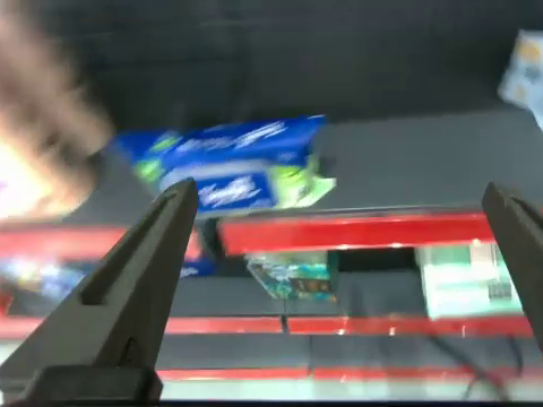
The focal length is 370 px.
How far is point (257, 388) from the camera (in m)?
1.14
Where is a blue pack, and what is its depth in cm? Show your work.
Pixel: (241, 158)
Edges: (139, 175), (308, 160)
Apparent span = √((308 − 139)² + (175 − 160)²) = 170 px
True span ≈ 16.8 cm
Distance from the camera = focal length × true span ÷ apparent span = 370 × 16.8 ÷ 170 = 36.6 cm
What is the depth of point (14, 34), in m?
0.36
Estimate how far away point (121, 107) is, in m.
0.55
